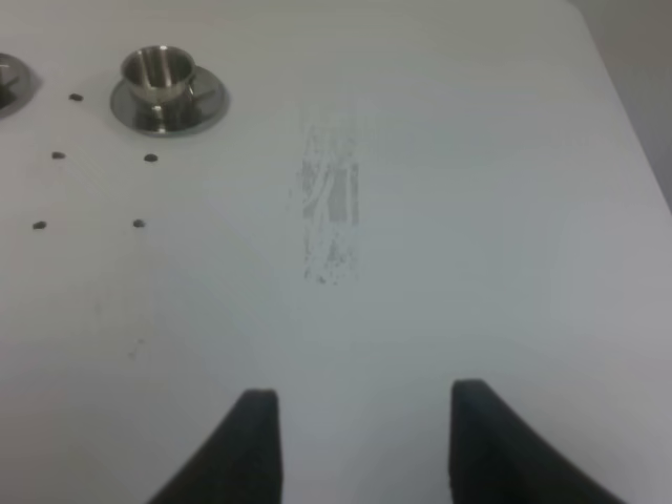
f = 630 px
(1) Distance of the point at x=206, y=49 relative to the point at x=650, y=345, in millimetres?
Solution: about 459 millimetres
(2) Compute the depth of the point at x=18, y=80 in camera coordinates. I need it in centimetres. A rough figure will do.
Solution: about 55 centimetres
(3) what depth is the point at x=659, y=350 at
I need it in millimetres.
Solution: about 409 millimetres
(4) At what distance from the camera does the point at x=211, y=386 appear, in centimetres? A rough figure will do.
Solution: about 38 centimetres
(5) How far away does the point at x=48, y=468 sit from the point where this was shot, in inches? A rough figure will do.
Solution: about 14 inches
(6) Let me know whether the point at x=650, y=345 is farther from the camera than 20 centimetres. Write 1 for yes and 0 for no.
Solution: 1
